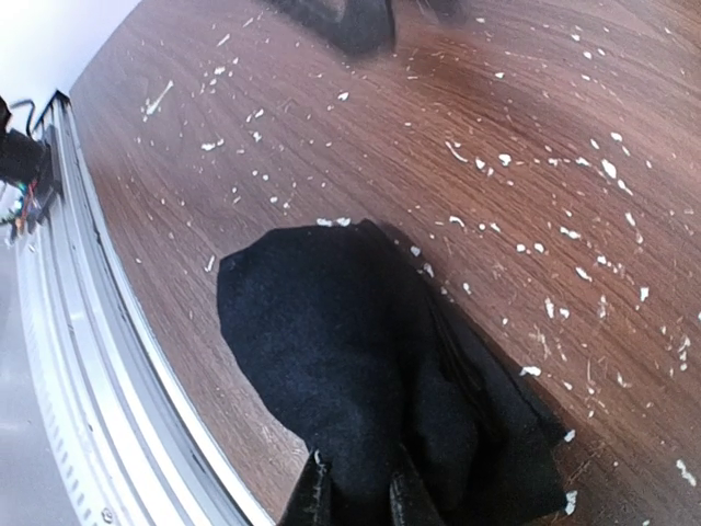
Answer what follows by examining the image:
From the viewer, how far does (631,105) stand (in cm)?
11.0

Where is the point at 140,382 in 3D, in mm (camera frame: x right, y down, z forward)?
(-121, 69, 179)

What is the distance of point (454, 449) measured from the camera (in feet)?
0.276

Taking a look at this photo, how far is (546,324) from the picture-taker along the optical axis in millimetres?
106

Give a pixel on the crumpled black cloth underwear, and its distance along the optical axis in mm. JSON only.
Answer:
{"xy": [329, 362], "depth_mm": 86}

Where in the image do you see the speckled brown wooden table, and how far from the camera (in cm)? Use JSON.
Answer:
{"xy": [549, 132], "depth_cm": 12.1}

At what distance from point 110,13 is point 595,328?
2.227 feet

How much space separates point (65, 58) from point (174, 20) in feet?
1.020

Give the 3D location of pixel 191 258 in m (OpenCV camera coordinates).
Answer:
(-0.083, -0.001, 0.175)

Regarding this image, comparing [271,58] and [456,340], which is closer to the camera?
[456,340]

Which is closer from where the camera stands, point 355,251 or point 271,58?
point 355,251

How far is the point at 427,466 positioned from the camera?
0.264ft

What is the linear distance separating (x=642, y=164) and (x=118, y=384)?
10.77 inches

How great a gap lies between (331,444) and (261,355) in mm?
30

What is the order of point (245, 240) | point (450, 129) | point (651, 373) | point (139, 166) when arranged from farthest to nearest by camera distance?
point (139, 166), point (245, 240), point (450, 129), point (651, 373)

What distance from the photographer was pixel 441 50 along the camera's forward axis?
0.495 feet

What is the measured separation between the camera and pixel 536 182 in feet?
0.390

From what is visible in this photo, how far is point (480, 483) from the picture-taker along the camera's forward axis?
90 millimetres

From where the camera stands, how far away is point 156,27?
1.024 feet
